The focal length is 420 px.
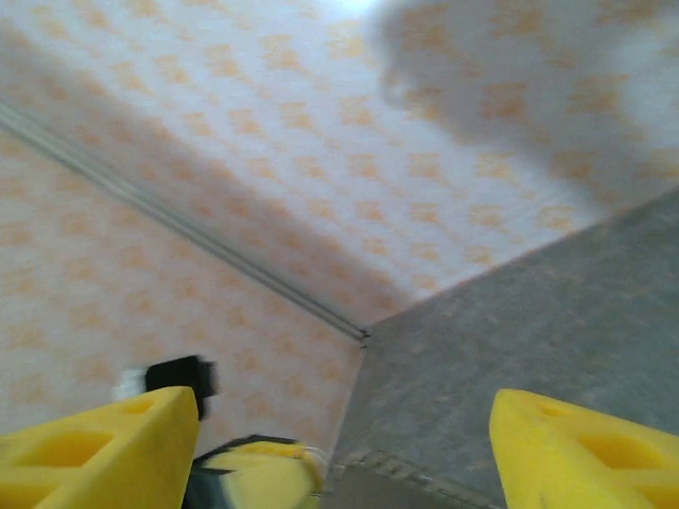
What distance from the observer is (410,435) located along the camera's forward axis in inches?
25.04

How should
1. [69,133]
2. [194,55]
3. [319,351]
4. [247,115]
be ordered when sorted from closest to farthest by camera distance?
[194,55]
[247,115]
[69,133]
[319,351]

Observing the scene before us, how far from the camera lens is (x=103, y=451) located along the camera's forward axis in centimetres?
6.4

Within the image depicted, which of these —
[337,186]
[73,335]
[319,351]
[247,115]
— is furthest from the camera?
[319,351]

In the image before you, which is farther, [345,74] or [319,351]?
[319,351]

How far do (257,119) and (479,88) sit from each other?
0.321 m

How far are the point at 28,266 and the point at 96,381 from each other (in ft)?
0.787

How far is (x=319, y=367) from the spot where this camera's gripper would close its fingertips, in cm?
88.8

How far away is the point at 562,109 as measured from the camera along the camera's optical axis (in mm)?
465

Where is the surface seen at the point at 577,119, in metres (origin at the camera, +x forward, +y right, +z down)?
(0.468, 0.266, -0.150)

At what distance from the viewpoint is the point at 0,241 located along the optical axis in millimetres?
730

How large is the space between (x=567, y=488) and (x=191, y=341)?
33.58 inches

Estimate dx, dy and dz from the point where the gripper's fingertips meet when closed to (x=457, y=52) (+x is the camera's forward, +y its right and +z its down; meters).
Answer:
(0.361, 0.125, -0.254)

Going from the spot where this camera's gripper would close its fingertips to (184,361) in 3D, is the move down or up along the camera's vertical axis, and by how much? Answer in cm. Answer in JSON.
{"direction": "down", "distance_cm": 3.2}

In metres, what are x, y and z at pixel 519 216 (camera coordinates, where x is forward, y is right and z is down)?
(0.601, 0.255, -0.050)

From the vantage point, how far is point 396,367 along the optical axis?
777mm

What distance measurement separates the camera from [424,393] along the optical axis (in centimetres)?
66.3

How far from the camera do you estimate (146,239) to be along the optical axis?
0.860 m

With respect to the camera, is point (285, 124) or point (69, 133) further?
point (69, 133)

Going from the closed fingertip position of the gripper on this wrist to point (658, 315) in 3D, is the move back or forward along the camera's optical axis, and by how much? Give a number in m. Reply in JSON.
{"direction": "forward", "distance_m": 0.319}

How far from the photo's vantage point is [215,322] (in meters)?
0.869

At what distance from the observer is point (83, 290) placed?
30.20 inches

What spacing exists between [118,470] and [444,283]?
755mm

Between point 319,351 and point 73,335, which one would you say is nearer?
point 73,335

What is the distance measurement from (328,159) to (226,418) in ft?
1.777

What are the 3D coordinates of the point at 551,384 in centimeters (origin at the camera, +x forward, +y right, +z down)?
(47.4, 23.9, 15.4)

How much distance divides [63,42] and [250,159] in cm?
32.5
